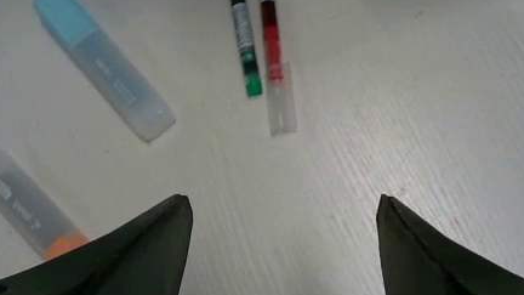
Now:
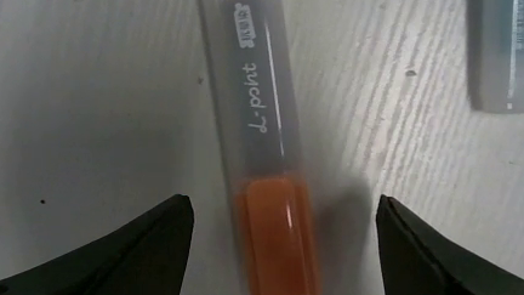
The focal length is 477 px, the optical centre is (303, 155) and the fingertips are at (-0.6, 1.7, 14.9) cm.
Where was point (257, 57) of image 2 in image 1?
[18, 197]
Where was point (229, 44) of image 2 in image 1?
[1, 201]
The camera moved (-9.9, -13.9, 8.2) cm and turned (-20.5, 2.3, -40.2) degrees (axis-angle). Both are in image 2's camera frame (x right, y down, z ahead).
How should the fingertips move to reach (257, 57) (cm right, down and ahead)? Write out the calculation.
In image 1: (18, 197)
Lens distortion: small
Corrected for the turn = (18, 197) rotated by (20.5, -2.3, 40.2) degrees = (68, -198)
Parallax in y = -198 - 57 = -255 px
Pixels from centre = -198 - 155 = -353 px
Depth = (focal length · move down - pixels from centre · move ahead) / parallax = (477 · (-13.9) - (-353) · 8.2) / (-255) = (-6630.3 - (-2894.6)) / (-255) = -3735.7 / (-255) = 14.6 cm
Right of the camera = (x - centre x) · depth / focal length = (257 - 303) · 14.6 / 477 = -1.4 cm
Down from the camera = (y - centre y) · depth / focal length = (57 - 155) · 14.6 / 477 = -3.0 cm
Offset = (right, down, depth) - fingertips = (-1.4, -3.0, 14.6) - (-0.6, 1.7, 14.9) = (-0.8, -4.7, -0.3) cm
Between the fingers? no
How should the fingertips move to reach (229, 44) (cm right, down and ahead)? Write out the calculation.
In image 1: (1, 201)
Lens distortion: small
Corrected for the turn = (1, 201) rotated by (20.5, -2.3, 40.2) degrees = (49, -208)
Parallax in y = -208 - 44 = -252 px
Pixels from centre = -208 - 155 = -363 px
Depth = (focal length · move down - pixels from centre · move ahead) / parallax = (477 · (-13.9) - (-363) · 8.2) / (-252) = (-6630.3 - (-2976.6)) / (-252) = -3653.7 / (-252) = 14.5 cm
Right of the camera = (x - centre x) · depth / focal length = (229 - 303) · 14.5 / 477 = -2.2 cm
Down from the camera = (y - centre y) · depth / focal length = (44 - 155) · 14.5 / 477 = -3.4 cm
Offset = (right, down, depth) - fingertips = (-2.2, -3.4, 14.5) - (-0.6, 1.7, 14.9) = (-1.6, -5.1, -0.4) cm
Between the fingers? no
